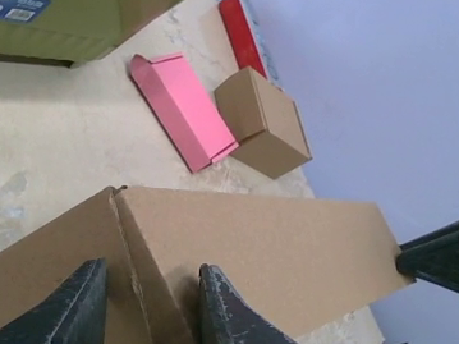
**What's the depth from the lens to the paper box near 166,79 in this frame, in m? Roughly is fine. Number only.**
0.53

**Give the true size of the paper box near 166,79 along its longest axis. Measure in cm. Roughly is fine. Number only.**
13

